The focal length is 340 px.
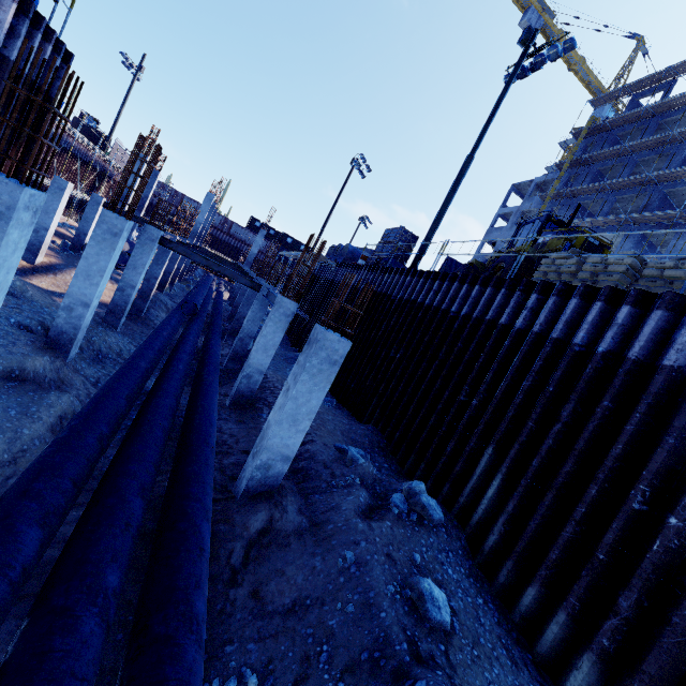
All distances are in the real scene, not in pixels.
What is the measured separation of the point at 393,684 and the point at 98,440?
16.5ft

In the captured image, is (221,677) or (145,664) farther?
(221,677)

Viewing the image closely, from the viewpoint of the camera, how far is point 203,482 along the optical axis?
5.18 meters

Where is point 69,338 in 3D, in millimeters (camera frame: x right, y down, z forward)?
(-7286, -128, 9125)

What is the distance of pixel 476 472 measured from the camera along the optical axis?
7453 mm

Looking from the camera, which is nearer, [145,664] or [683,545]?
[145,664]

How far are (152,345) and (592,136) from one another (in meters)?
51.2

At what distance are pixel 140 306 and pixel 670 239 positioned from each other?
42.5 meters

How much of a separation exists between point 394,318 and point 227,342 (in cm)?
1060

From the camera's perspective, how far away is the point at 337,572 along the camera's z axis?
17.1 feet

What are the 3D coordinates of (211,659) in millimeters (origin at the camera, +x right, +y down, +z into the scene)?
(-1637, 3950, 4277)

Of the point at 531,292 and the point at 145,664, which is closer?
the point at 145,664

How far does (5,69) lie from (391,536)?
12132 millimetres

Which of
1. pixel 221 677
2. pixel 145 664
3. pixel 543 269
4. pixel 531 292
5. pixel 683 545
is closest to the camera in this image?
pixel 145 664

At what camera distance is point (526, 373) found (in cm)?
753

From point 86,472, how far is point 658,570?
25.2ft

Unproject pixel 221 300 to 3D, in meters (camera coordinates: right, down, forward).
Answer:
(-8.80, -3.06, 24.81)

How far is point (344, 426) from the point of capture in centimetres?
1098

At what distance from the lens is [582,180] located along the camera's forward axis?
38500mm

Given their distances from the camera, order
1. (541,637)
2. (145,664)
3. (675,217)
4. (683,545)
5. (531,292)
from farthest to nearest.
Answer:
(675,217)
(531,292)
(541,637)
(683,545)
(145,664)

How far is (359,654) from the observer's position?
434cm

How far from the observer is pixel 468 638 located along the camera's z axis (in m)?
4.94

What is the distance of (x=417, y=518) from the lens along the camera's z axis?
678cm
